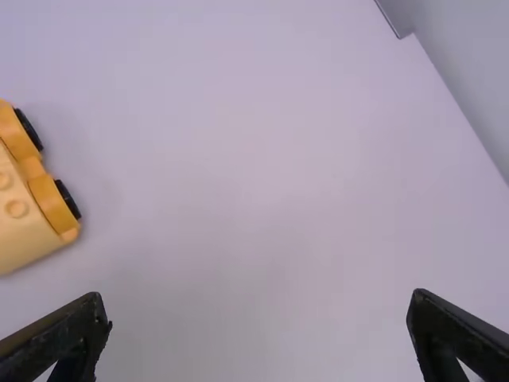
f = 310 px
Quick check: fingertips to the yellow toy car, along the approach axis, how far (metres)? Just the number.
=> 0.070
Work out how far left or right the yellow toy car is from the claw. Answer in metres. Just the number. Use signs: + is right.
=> -0.113
